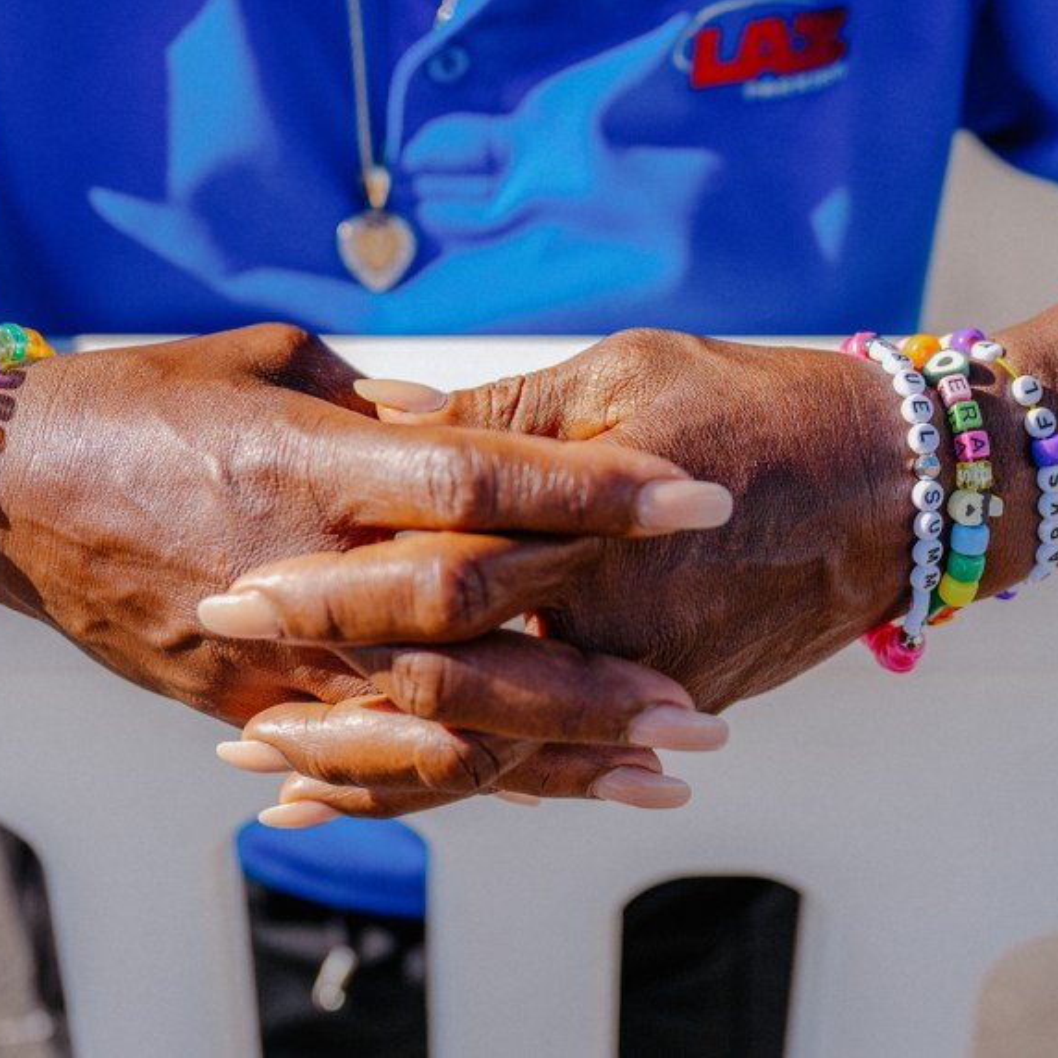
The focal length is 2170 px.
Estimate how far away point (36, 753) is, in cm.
48.8
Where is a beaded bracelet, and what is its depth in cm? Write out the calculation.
Pixel: (925, 504)
Opposite edges: (901, 344), (914, 666)
Size in pixels = sqrt((914 - 901)**2 + (666 - 344)**2) = 322 px
Physical size ~ 6.8 cm
Depth = focal length * physical size / size in pixels = 2170 * 6.8 / 322 = 45.8 cm
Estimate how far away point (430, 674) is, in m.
0.431
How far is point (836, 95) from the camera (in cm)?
60.5
